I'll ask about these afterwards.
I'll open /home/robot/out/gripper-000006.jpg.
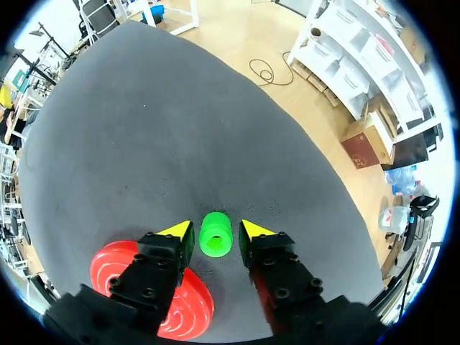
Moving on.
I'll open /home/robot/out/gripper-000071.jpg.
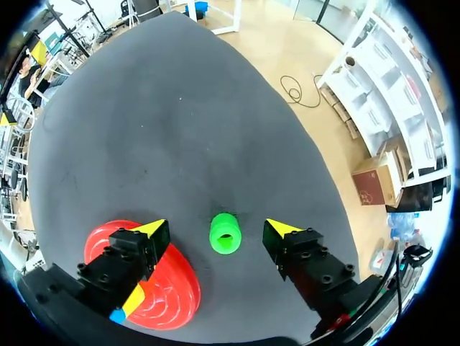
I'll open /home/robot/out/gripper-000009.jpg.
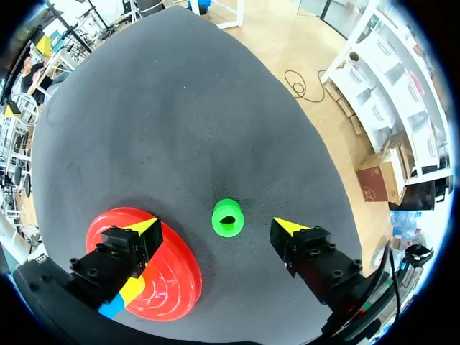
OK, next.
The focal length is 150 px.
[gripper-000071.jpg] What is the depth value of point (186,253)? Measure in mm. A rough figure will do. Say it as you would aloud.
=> one hundred forty-seven millimetres
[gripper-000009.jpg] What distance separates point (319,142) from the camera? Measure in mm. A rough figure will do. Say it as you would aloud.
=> one hundred fifty-six millimetres
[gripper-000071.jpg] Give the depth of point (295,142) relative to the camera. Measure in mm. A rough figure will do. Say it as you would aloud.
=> one hundred sixty-three millimetres
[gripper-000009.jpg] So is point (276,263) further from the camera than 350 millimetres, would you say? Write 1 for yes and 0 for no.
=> 0
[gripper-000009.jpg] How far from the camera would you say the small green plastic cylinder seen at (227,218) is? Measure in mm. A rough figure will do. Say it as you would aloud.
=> one hundred thirteen millimetres
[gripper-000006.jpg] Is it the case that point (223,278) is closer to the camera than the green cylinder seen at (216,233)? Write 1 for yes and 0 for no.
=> 0
